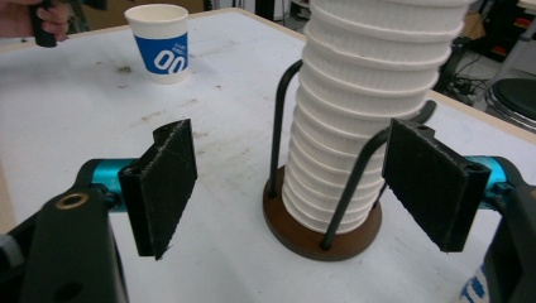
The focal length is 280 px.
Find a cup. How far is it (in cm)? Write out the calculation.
Pixel: (162, 34)
Opposite edges: (137, 44), (188, 43)
Span in the image = sqrt((188 - 137)^2 + (44 - 43)^2) = 51 px
True span: about 6.5 cm
Distance = focal length * true span / span in the image = 280 * 6.5 / 51 = 35.7 cm
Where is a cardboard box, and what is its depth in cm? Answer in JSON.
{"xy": [103, 19], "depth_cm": 166.8}
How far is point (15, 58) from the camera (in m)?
0.436
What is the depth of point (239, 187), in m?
0.268
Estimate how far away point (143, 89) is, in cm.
39.1
